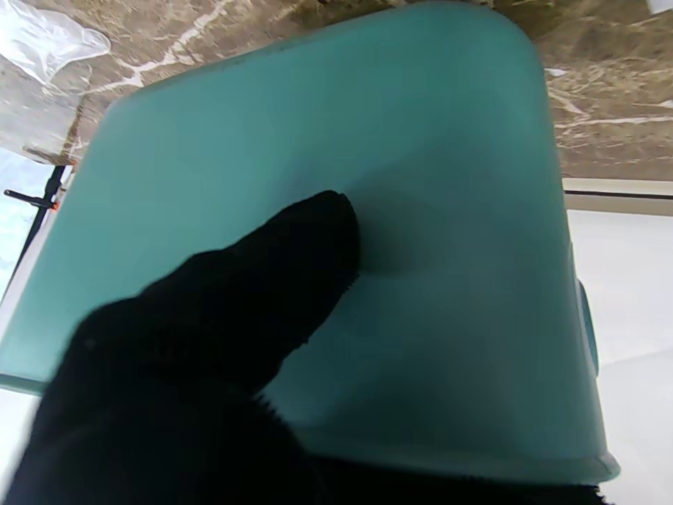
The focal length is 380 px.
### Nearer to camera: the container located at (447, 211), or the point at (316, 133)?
the container located at (447, 211)

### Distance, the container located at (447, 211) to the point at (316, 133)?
5.7 cm

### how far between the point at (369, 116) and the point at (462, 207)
4.7 cm

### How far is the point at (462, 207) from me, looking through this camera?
11.2 cm

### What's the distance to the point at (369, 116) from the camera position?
13.3 cm

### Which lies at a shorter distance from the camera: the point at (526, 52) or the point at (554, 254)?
the point at (554, 254)

